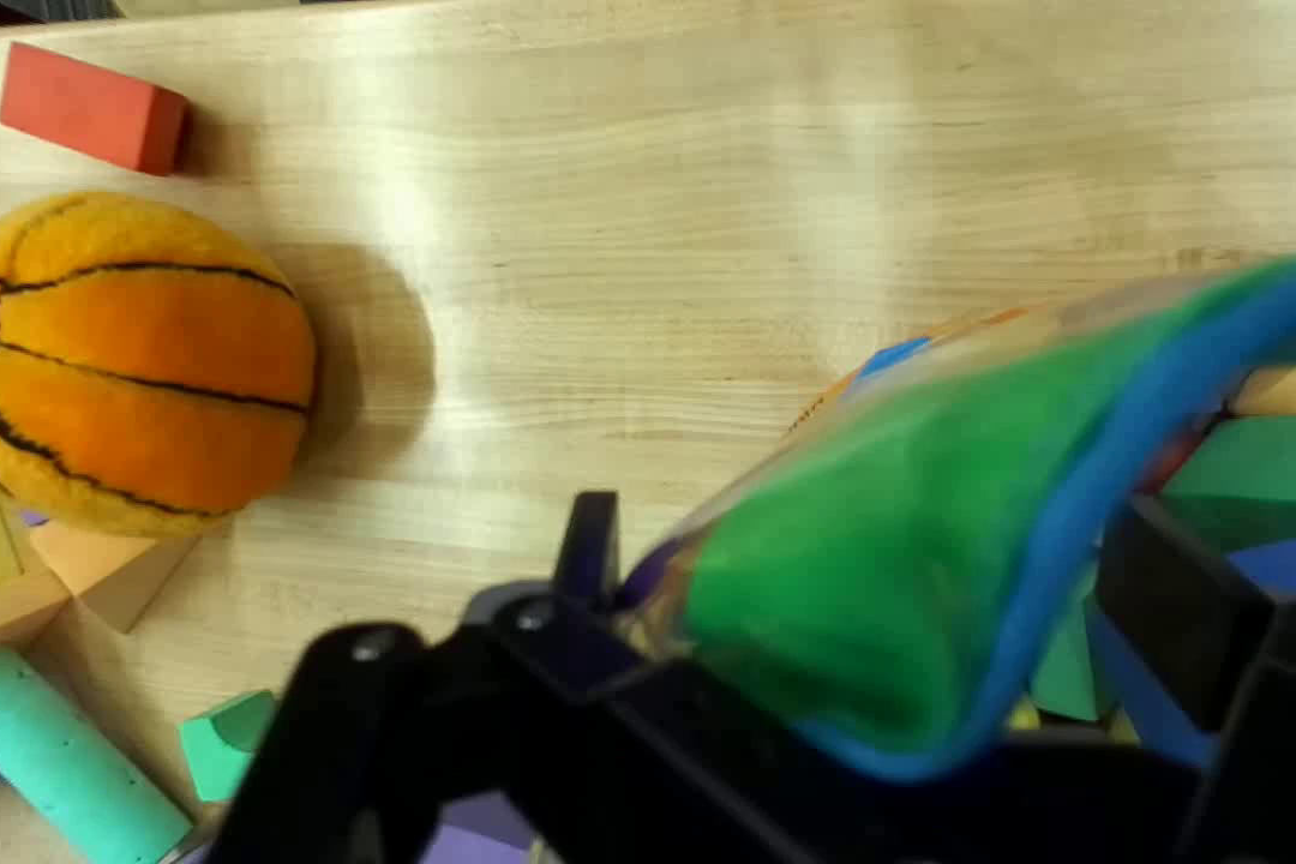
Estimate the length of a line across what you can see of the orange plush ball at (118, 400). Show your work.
Physical span ≈ 12.2 cm
Opposite edges: (94, 529), (157, 200)
Apparent span = √((157 − 94)² + (529 − 200)²) = 335 px
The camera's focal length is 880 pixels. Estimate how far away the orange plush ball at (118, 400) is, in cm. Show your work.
Depth = focal length × physical span ÷ apparent span = 880 × 12.2 ÷ 335 = 32.0 cm
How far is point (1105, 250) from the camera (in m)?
0.29
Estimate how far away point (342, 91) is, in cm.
36.0
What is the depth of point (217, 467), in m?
0.33
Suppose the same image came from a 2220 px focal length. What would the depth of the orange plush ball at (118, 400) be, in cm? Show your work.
Depth = focal length × physical span ÷ apparent span = 2220 × 12.2 ÷ 335 = 80.8 cm
